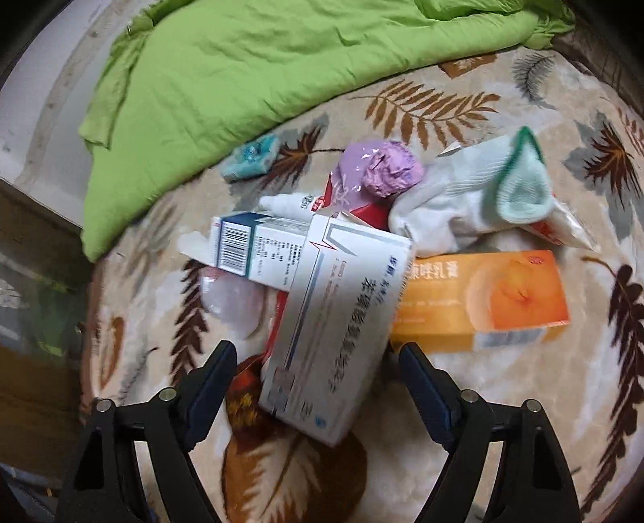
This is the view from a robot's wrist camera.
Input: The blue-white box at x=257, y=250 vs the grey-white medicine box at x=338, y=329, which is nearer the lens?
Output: the grey-white medicine box
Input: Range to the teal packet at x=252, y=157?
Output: 0.261 meters
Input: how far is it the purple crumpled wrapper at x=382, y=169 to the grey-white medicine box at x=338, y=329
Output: 0.084 meters
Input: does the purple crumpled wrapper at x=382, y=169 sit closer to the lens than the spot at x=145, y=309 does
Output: yes
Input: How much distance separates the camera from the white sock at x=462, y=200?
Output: 0.105 meters
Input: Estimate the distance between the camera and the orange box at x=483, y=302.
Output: 0.103 meters
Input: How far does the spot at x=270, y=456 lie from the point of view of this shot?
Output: 0.143 meters
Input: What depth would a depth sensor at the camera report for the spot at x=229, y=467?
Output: 0.148 meters
